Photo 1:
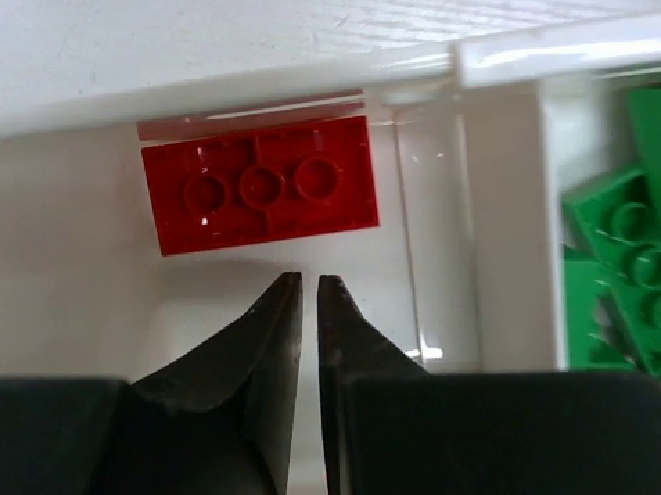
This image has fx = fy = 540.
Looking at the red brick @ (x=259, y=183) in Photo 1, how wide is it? Approximately 1.2 inches.
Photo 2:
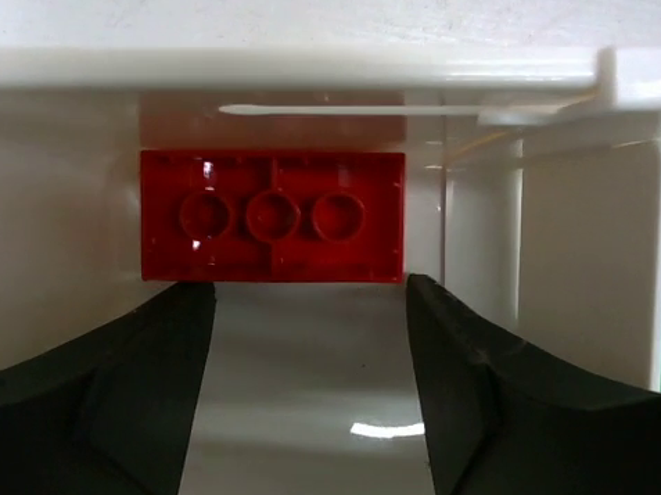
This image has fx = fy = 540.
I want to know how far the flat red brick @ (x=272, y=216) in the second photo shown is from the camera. It's about 4.7 inches away.
